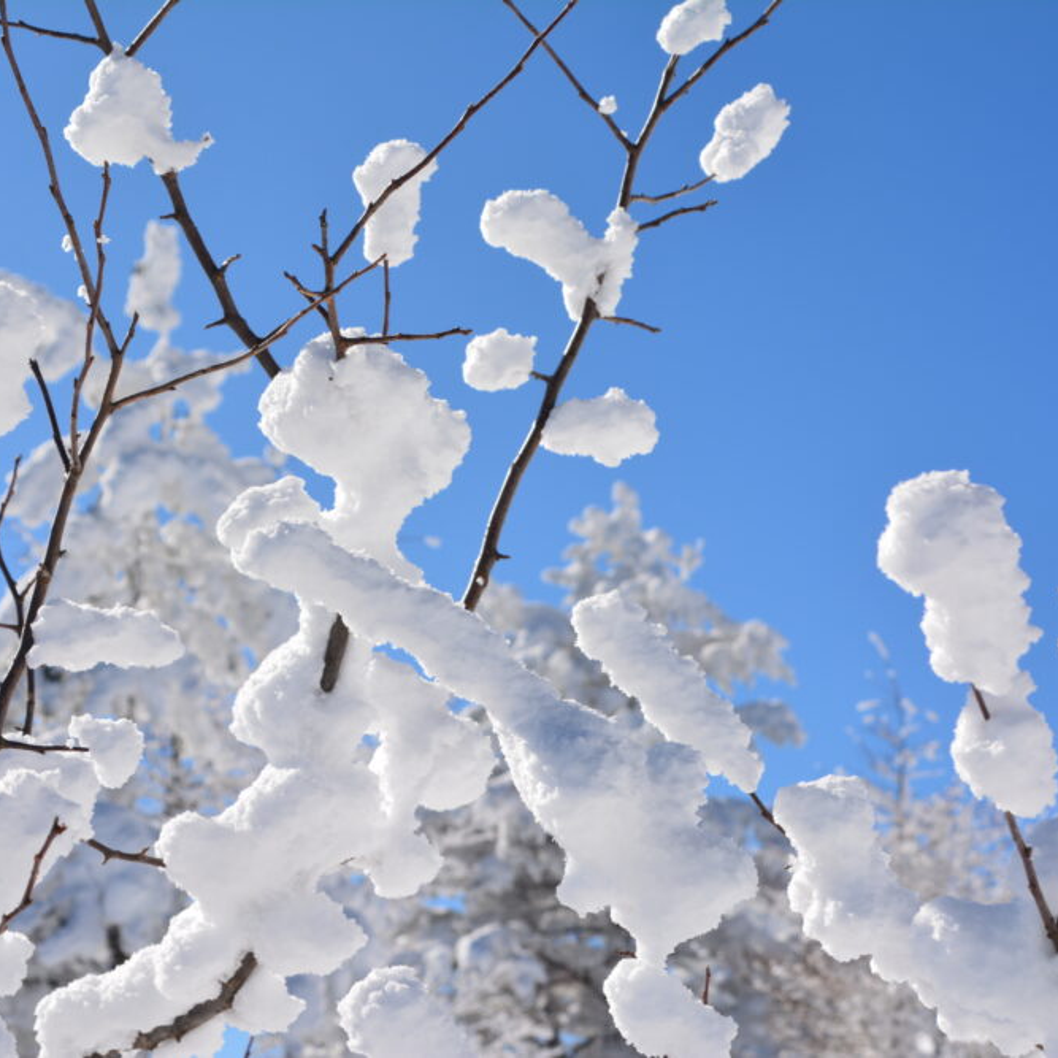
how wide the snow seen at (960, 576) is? 5.4 cm
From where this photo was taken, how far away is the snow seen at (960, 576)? 66.4 cm
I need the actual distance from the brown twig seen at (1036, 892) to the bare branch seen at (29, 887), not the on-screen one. 48.4 cm
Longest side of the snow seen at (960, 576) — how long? 11.0 cm
